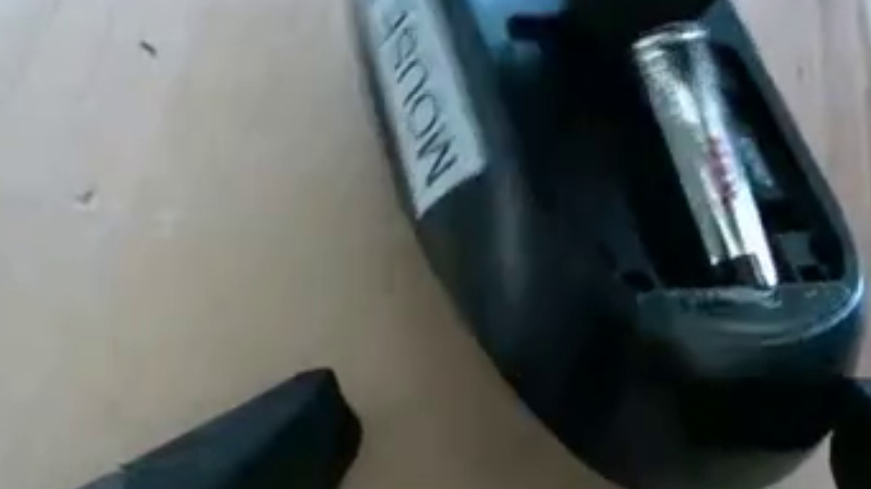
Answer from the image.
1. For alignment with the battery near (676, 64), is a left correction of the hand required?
Nope.
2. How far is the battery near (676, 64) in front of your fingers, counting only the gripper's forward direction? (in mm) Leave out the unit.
11
